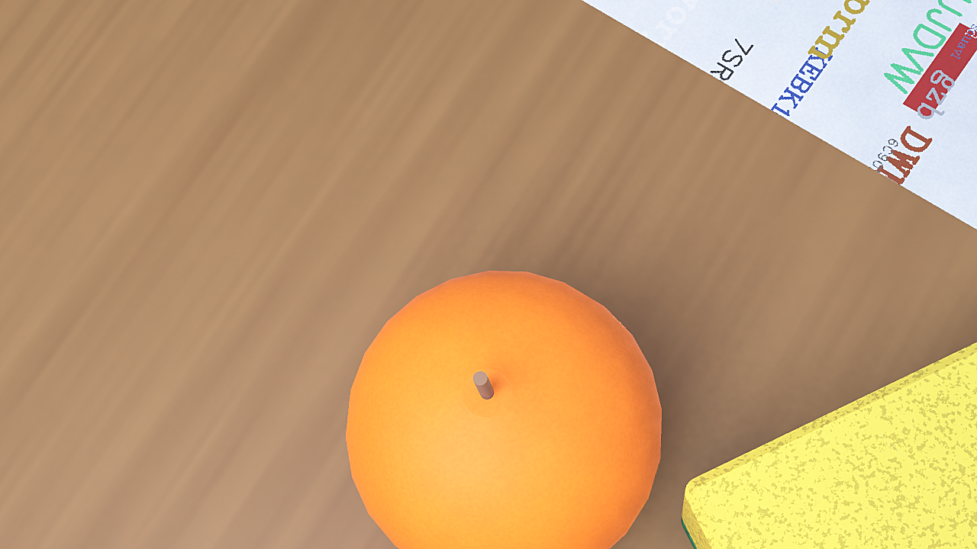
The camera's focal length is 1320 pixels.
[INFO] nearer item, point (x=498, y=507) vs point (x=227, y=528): point (x=498, y=507)
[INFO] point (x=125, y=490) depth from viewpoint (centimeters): 29.6
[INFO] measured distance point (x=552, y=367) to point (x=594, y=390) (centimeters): 0.9
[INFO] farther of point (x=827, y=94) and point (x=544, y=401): point (x=827, y=94)
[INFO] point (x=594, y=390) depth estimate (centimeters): 23.7
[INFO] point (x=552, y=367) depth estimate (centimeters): 23.6
